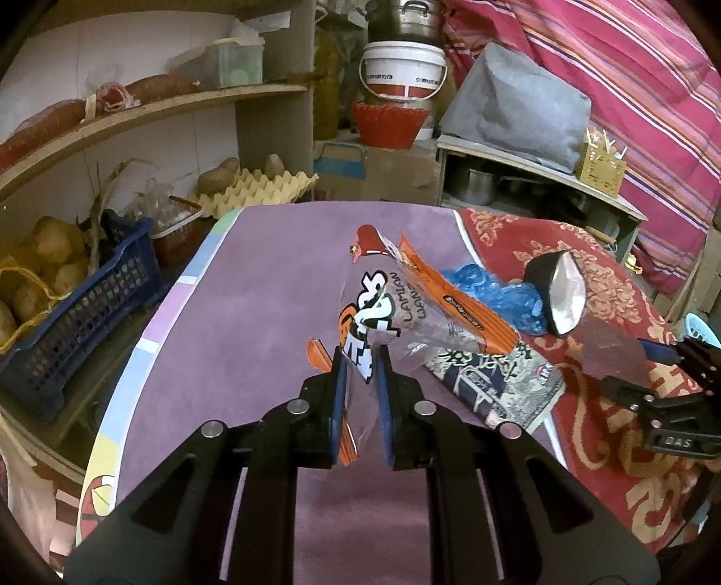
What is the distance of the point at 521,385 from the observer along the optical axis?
7.24 inches

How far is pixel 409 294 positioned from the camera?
0.117m

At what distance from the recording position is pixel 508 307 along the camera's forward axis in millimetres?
230

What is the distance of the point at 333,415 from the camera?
76 millimetres

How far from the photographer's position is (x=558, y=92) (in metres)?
0.523

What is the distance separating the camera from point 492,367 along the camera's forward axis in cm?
19.7

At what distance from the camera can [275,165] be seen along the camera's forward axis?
67.5 centimetres

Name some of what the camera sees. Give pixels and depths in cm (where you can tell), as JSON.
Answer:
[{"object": "purple worktop", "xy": [253, 324], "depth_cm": 23.9}, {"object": "orange-and-clear snack wrapper", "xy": [406, 311]}]

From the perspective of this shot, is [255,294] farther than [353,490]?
Yes

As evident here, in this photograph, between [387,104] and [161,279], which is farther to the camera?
[387,104]

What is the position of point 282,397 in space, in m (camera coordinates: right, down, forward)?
(-0.057, 0.081, 0.187)

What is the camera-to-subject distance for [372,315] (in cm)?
10.9

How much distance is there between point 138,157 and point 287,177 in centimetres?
40.8

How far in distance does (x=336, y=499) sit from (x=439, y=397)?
104 millimetres

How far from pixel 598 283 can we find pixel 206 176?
2.739 feet

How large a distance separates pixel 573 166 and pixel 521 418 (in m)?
0.872

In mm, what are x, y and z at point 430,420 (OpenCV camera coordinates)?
(19, 37, 70)

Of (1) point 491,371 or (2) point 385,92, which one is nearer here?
(1) point 491,371
